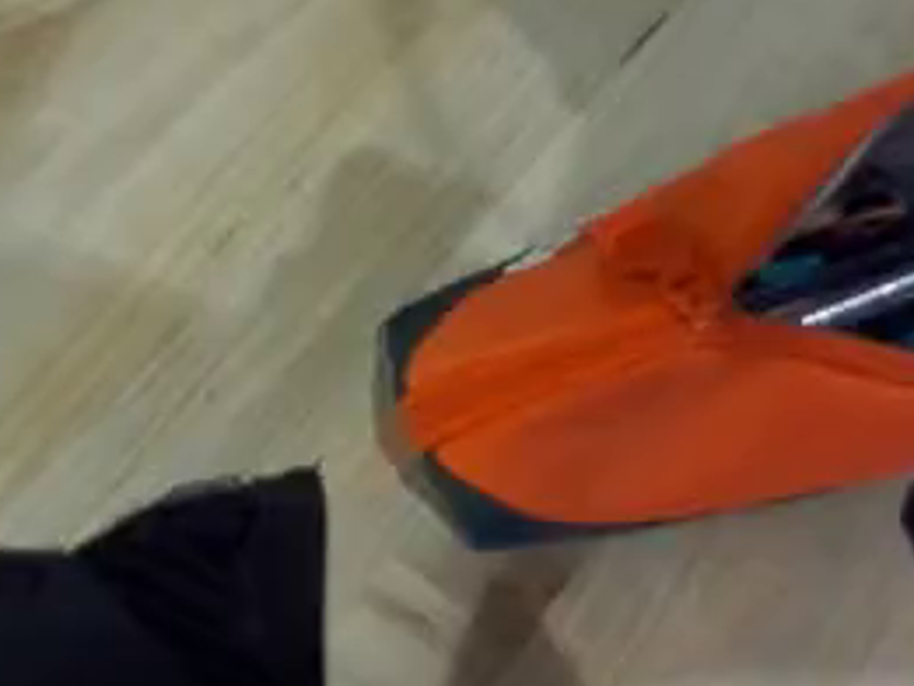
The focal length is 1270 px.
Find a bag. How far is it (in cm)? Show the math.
Pixel: (600, 407)
Opposite edges: (709, 163), (815, 492)
Apparent size = sqrt((815 - 709)^2 + (492 - 163)^2) = 346 px
Actual size: about 9.4 cm
Distance from the camera = focal length * actual size / apparent size = 1270 * 9.4 / 346 = 34.5 cm
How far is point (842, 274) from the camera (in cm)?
38.3
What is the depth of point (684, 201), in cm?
34.1
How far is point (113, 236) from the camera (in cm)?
37.9
